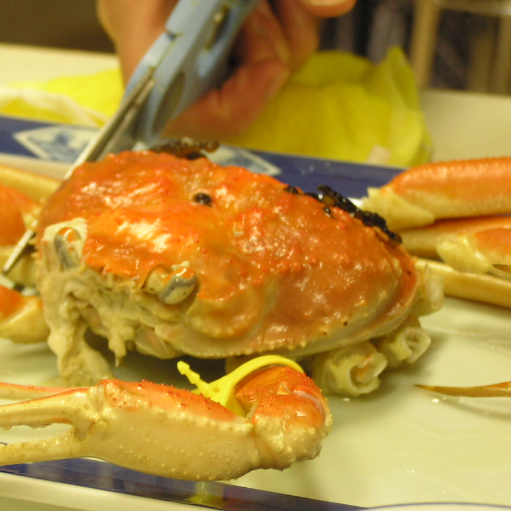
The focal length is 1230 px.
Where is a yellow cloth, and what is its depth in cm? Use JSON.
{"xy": [290, 119], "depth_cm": 65.9}
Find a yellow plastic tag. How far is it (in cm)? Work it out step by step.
Position in the image: (232, 379)
Opposite edges: (195, 390), (296, 363)
Span in the image = √((296 − 195)² + (390 − 363)²) = 105 px
Real span ≈ 3.4 cm
Depth = focal length × real span / span in the image = 1230 × 3.4 / 105 = 39.8 cm
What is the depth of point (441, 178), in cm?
46.8
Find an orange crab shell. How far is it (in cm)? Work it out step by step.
Position in the image: (237, 248)
Opposite edges: (61, 189), (408, 304)
Span in the image = √((408 − 61)² + (304 − 189)²) = 366 px
Real span ≈ 12.1 cm
Depth = focal length × real span / span in the image = 1230 × 12.1 / 366 = 40.7 cm
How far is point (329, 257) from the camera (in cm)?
40.7
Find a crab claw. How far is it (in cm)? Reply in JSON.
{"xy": [151, 428], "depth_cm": 35.6}
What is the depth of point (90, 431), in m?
0.356
